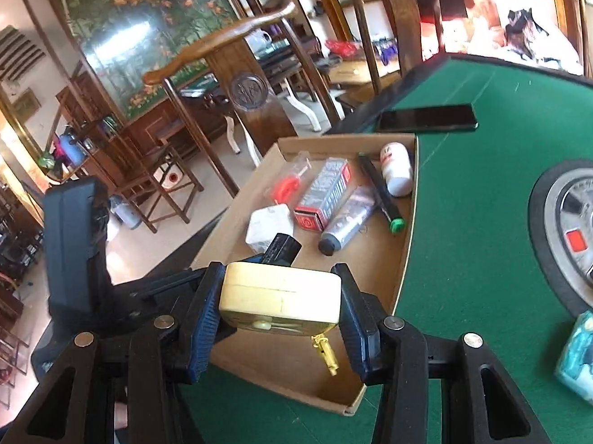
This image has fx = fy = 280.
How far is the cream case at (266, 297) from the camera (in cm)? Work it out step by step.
Actual span ~ 4.3 cm
Opposite edges: (221, 292), (340, 307)
Span in the image = sqrt((340 - 221)**2 + (307 - 292)**2) = 120 px
Depth = focal length * actual span / span in the image = 280 * 4.3 / 120 = 10.0 cm
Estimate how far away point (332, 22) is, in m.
2.45
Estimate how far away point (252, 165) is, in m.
2.18
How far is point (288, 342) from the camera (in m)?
0.22
